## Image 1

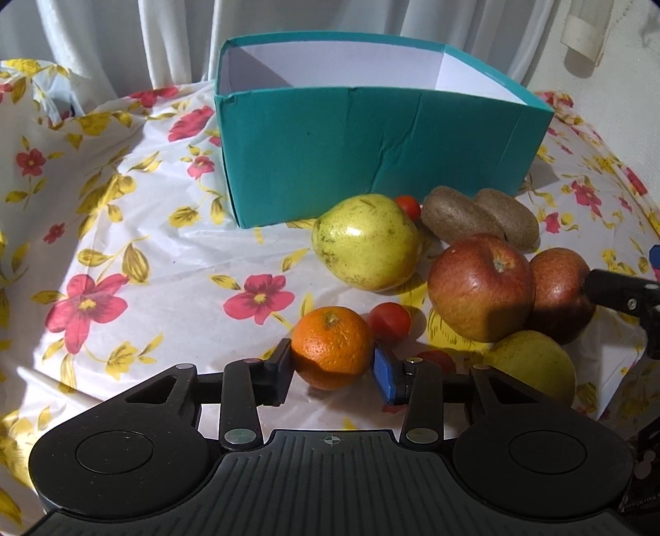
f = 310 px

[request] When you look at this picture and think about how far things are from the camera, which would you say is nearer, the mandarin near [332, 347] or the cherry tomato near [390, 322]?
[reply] the mandarin
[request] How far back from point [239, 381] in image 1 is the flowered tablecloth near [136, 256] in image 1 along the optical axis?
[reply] roughly 121 mm
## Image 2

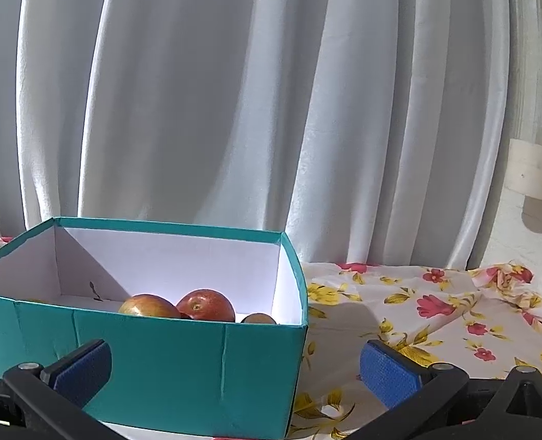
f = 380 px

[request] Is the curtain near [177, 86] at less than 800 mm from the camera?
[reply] yes
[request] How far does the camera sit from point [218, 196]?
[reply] roughly 616 mm
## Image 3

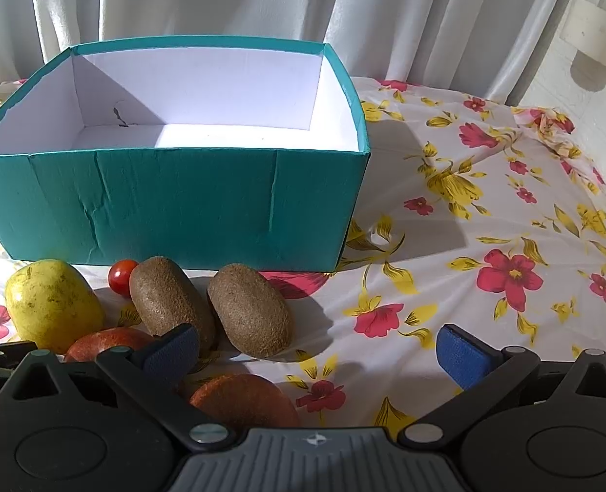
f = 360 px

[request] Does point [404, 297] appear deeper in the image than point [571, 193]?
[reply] no
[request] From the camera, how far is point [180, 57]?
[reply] roughly 325 mm
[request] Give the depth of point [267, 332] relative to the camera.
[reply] roughly 206 mm
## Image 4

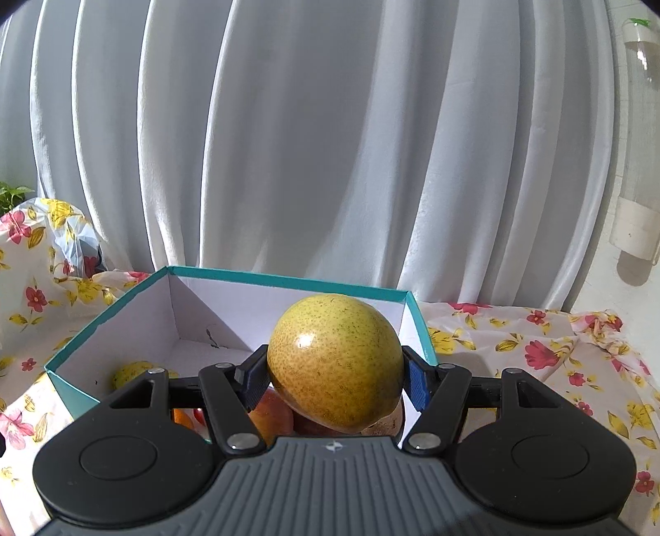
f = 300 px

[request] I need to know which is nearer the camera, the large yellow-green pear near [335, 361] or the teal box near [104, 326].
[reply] the large yellow-green pear
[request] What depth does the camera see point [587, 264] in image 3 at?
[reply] roughly 330 mm
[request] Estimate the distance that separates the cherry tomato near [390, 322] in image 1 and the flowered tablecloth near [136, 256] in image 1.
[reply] roughly 195 mm
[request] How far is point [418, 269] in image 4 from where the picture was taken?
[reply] roughly 508 mm
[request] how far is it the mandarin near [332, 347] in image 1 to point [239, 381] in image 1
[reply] roughly 49 mm
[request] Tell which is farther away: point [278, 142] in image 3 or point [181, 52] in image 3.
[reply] point [278, 142] in image 3
